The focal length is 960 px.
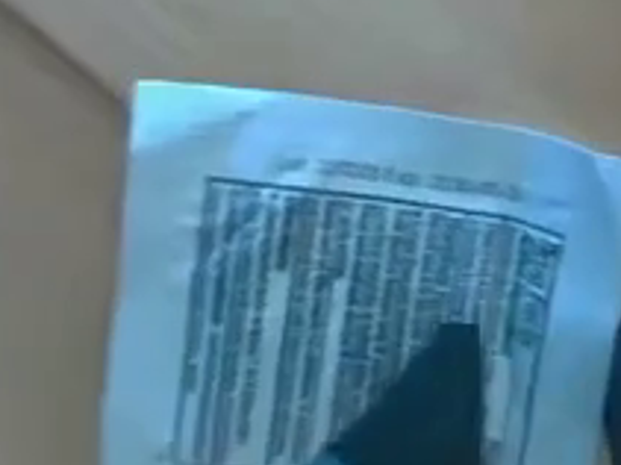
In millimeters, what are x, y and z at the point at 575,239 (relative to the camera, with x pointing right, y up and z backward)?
(28, -1, -99)

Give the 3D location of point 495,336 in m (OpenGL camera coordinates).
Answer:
(0.020, -0.011, -0.103)

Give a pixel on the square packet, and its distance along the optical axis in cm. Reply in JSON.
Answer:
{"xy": [348, 304], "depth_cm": 10.6}

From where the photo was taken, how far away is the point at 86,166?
0.369 feet

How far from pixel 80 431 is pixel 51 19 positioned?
48 millimetres

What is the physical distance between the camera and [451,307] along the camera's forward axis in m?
0.10

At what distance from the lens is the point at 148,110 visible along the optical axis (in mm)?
108

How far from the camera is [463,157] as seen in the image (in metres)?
0.10

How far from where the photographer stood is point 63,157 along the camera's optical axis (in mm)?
113

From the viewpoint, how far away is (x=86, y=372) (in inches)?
4.64

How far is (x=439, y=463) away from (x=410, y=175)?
38mm

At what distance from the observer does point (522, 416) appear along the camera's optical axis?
0.10 metres

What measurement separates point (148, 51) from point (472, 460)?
5.6 cm

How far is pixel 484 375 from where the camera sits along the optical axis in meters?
0.10
